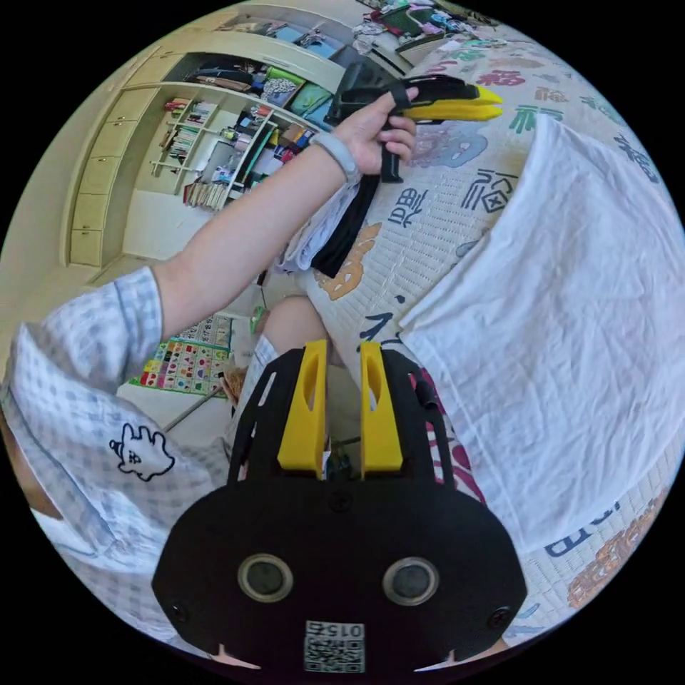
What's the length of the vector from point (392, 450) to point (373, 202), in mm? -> Just about 363 mm.
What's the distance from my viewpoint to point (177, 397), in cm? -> 83.9 cm.
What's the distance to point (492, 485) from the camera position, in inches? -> About 4.5 in from the camera.
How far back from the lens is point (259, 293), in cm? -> That's 238.5 cm.
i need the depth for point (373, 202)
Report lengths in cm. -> About 28.8 cm from the camera.
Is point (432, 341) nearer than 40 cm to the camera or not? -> Yes
